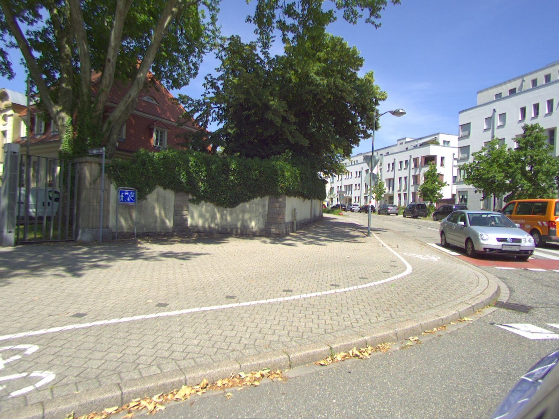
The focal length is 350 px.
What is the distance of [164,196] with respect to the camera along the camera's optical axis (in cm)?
1372

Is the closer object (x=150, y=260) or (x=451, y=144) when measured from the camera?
(x=150, y=260)

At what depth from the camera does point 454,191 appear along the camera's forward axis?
194ft

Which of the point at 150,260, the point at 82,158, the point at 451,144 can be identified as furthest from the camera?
the point at 451,144

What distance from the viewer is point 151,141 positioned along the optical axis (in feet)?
87.1

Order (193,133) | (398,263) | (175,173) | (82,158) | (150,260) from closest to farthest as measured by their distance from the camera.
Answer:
(150,260) → (398,263) → (82,158) → (175,173) → (193,133)

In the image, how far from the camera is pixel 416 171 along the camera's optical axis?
61008 millimetres

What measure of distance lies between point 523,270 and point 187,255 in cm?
868

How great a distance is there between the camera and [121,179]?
1261 cm

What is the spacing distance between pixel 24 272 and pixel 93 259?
5.83ft

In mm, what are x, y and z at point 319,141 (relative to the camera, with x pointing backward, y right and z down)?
(-20649, 2304, -3838)

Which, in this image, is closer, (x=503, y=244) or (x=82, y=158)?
(x=503, y=244)

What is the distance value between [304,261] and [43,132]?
76.3 ft

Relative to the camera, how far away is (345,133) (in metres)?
20.1

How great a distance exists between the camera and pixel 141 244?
438 inches

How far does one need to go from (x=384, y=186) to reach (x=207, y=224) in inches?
2363

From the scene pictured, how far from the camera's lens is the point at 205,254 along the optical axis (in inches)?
371

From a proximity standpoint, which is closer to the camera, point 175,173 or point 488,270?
point 488,270

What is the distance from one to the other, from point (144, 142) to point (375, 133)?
17.7 metres

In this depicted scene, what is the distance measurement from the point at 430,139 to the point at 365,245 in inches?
2196

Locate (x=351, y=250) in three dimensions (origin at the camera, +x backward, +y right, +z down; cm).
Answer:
(-1153, 231, 127)

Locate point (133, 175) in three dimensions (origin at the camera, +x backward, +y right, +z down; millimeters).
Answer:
(-12843, -5582, -1232)

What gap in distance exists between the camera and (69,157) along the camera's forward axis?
1384 centimetres
